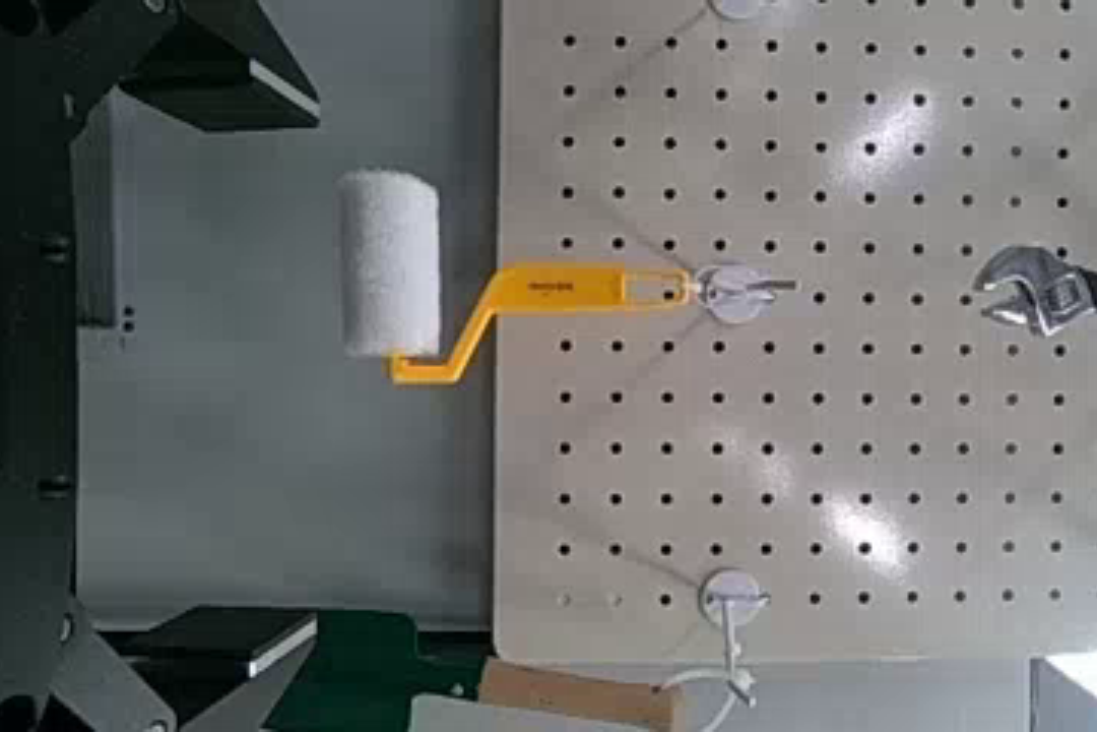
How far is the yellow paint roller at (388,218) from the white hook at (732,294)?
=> It's about 0.186 meters.
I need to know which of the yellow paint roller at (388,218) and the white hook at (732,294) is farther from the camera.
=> Farther: the white hook
